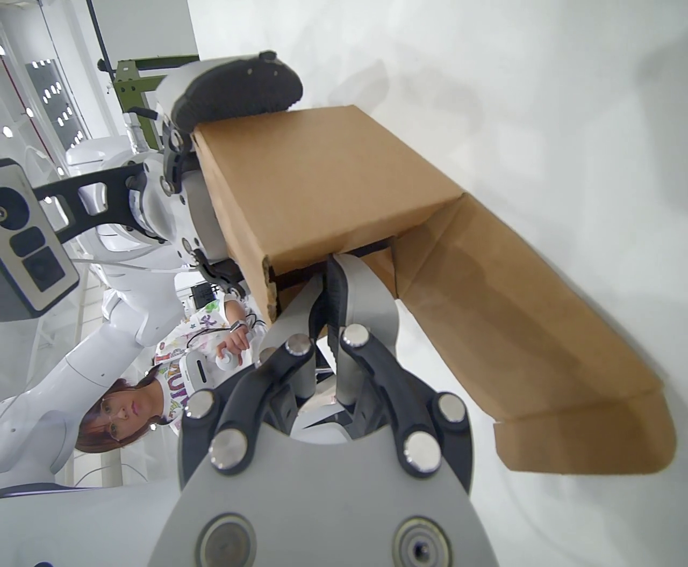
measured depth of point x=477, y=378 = 4.9 in
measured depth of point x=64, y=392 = 14.8 in
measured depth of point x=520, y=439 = 4.4 in
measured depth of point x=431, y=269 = 5.1 in
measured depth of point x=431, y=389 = 2.9 in
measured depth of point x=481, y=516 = 6.5 in
